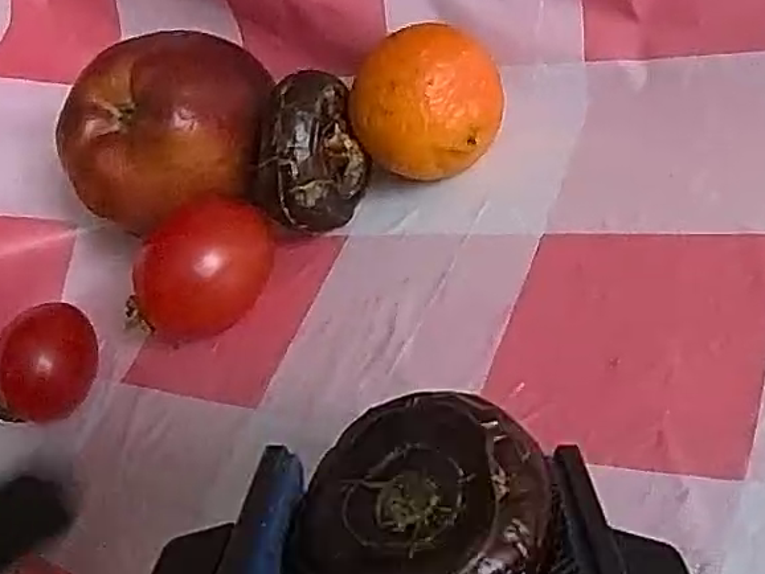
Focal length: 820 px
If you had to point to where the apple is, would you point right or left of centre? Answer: Left
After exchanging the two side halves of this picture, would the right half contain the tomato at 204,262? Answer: Yes
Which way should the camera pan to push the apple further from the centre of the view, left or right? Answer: Right
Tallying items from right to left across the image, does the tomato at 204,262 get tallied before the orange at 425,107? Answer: No
